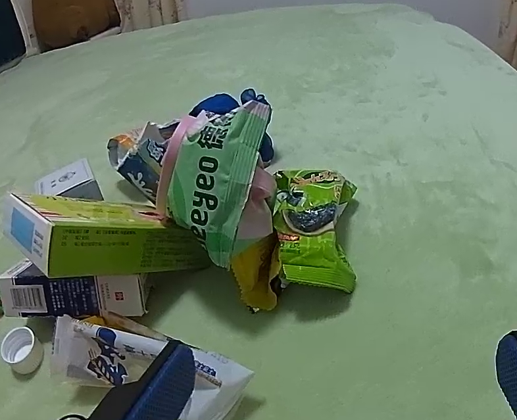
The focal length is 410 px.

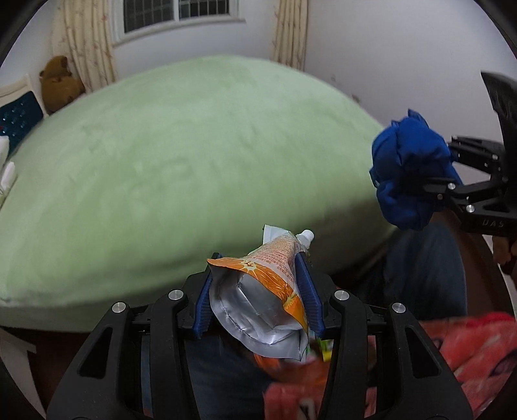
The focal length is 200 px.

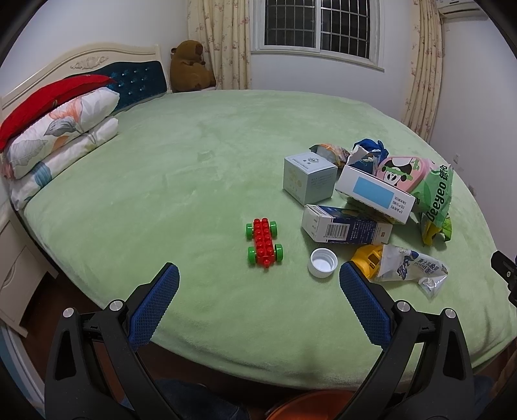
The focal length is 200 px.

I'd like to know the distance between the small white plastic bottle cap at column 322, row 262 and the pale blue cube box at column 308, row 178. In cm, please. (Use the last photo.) Looks like 12.0 centimetres.
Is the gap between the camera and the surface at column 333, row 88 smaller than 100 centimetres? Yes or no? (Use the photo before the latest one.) yes
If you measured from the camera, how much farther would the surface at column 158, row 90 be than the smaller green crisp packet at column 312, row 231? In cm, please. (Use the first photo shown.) That's about 49.8 centimetres.
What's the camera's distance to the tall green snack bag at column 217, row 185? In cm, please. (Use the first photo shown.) Roughly 21.6 centimetres from the viewpoint.
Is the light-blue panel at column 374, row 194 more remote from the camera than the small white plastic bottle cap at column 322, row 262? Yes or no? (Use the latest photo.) no
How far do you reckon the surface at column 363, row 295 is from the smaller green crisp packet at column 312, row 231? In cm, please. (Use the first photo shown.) I get 5.2 centimetres.
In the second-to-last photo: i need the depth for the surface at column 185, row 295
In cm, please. Its depth is about 7.4 centimetres.
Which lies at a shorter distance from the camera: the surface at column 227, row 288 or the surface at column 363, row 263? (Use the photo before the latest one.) Going with the surface at column 227, row 288.
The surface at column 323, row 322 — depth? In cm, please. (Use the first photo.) 23.4 centimetres, roughly.
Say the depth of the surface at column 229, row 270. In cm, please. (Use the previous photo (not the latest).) Looks like 9.9 centimetres.
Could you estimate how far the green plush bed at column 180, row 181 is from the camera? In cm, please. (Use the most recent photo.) That's 36.8 centimetres.
